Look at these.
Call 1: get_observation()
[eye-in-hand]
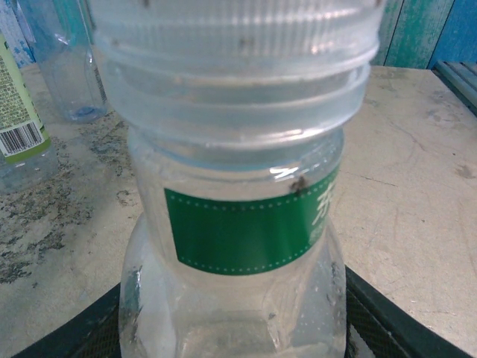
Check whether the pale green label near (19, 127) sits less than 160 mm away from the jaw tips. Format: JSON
{"result": false}
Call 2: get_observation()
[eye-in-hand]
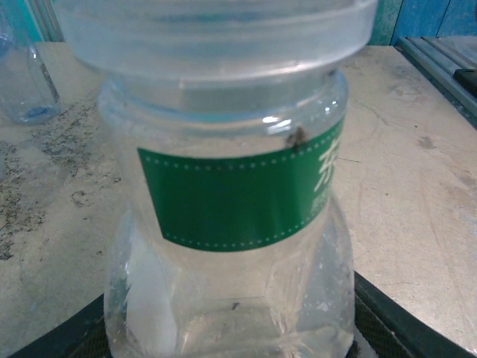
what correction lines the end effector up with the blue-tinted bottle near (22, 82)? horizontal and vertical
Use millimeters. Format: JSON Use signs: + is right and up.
{"right_mm": -225, "up_mm": 27}
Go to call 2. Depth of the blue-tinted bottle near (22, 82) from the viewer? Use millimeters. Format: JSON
{"result_mm": 295}
